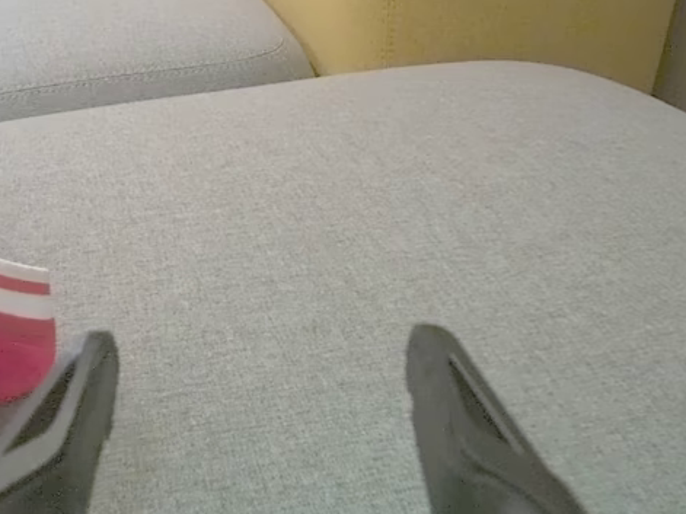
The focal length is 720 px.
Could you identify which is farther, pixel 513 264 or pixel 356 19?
pixel 356 19

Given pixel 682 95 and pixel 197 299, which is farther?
pixel 682 95

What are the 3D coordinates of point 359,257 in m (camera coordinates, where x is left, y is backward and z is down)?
(-0.006, -0.293, 0.000)

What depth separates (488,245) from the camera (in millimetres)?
306

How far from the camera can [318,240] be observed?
0.304 metres

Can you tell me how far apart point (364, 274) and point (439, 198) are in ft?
0.236

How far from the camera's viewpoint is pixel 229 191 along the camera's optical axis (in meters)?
0.338

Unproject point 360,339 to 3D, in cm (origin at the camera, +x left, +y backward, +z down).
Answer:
(-0.6, -25.3, 2.9)

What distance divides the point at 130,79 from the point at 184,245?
1.356 ft

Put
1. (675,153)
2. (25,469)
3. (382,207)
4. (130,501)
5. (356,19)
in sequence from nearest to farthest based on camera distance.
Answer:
(25,469), (130,501), (382,207), (675,153), (356,19)

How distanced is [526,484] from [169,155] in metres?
0.324

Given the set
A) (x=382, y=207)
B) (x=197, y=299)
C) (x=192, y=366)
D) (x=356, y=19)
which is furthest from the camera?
(x=356, y=19)

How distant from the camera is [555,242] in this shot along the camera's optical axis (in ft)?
1.019

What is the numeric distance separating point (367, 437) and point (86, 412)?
14.2 centimetres

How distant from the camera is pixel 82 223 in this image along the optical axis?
12.13 inches

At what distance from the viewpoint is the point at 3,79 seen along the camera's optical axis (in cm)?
62.9

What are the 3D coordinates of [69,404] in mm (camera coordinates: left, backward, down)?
(34, -86, 18)

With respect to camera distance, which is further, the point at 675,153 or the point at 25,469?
the point at 675,153

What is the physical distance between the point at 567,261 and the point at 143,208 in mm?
182

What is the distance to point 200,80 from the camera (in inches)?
26.63

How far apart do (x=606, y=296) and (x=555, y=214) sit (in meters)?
0.058

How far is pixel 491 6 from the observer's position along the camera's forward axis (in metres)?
0.654

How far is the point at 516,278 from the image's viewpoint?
28.7 cm
